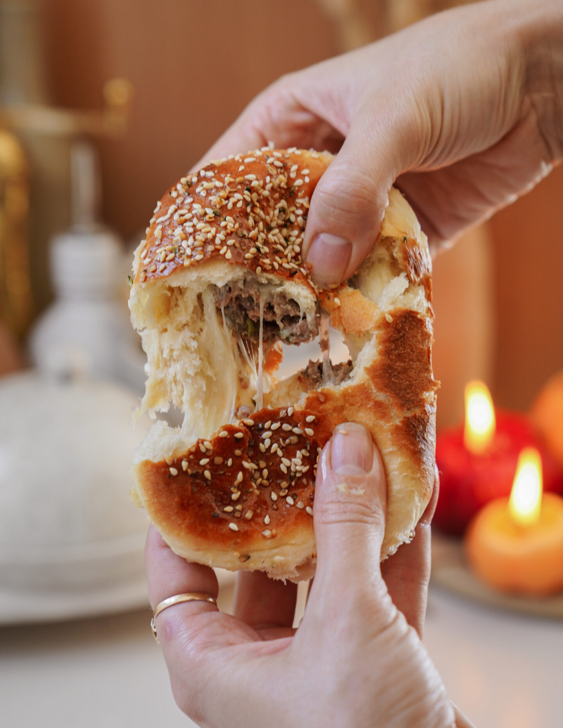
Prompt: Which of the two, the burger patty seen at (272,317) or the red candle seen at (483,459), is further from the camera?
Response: the red candle

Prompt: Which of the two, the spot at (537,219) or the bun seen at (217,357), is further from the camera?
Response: the spot at (537,219)

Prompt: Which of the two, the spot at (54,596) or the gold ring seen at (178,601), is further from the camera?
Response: the spot at (54,596)

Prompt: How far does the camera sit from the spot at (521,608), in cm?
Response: roughly 42.2 cm

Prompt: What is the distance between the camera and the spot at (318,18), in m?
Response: roughly 0.640 m

